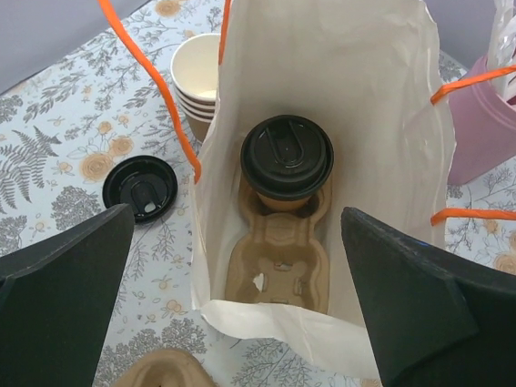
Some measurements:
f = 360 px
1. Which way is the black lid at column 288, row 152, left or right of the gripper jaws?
right
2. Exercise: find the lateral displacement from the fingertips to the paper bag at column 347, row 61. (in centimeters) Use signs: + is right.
8.4
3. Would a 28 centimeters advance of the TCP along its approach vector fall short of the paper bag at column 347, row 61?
No.
